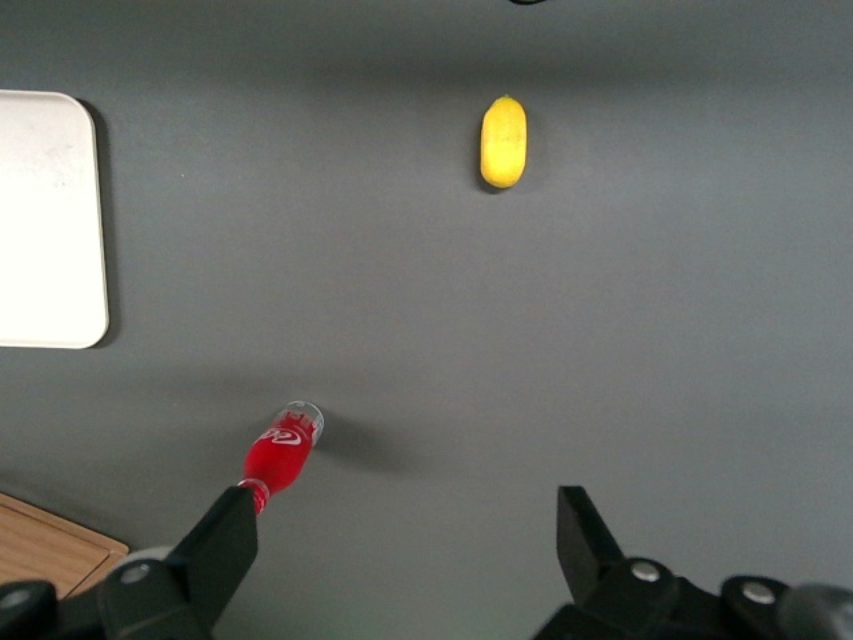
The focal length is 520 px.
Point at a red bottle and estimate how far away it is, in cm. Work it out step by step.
Location: (280, 447)
Opposite edges: (260, 434), (300, 471)
Size in the image = sqrt((300 - 260)^2 + (471 - 434)^2) = 54 px
Actual size: about 5.3 cm
Depth = focal length * actual size / size in the image = 520 * 5.3 / 54 = 51.0 cm
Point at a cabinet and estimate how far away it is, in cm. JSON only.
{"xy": [53, 542], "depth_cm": 57.9}
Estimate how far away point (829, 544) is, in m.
0.65
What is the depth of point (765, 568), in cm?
64.9
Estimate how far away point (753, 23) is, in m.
0.54
